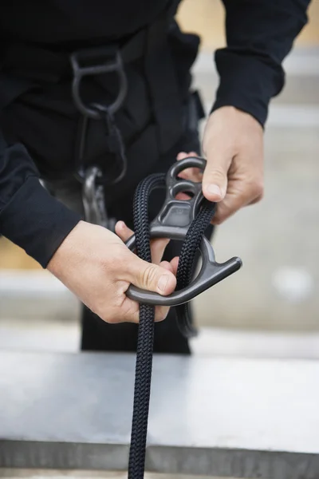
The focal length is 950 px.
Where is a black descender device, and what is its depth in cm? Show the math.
Position in the image: (179, 231)
Opposite edges: (183, 160), (183, 302)
Apparent span = 302 - 160 = 142 px
Physical span ~ 14.2 cm
Distance from the camera = focal length * physical span / apparent span = 950 * 14.2 / 142 = 95.0 cm
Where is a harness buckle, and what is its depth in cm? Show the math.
Position in the image: (97, 68)
Opposite edges: (96, 119), (98, 47)
Apparent span = sqrt((98 - 96)**2 + (119 - 47)**2) = 72 px
Physical span ~ 8.5 cm
Distance from the camera = focal length * physical span / apparent span = 950 * 8.5 / 72 = 112.2 cm
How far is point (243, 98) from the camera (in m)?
1.095
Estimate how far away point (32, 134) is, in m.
1.163
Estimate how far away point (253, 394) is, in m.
1.013
